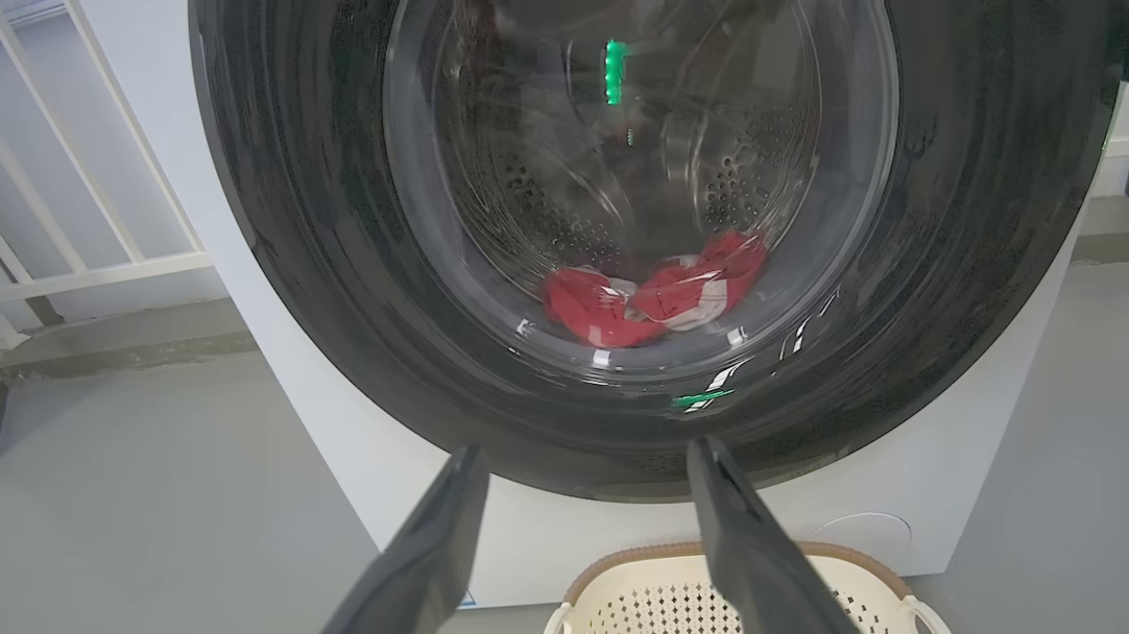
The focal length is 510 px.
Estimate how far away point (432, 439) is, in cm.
35.8
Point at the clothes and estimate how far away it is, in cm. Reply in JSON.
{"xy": [657, 297], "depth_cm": 41.2}
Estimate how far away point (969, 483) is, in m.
0.43
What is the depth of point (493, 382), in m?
0.35
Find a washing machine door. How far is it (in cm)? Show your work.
Pixel: (980, 261)
Edges: (250, 251), (1058, 251)
Apparent span = 1058 - 250 = 808 px
Real span ≈ 44.6 cm
Distance = focal length * real span / apparent span = 510 * 44.6 / 808 = 28.2 cm
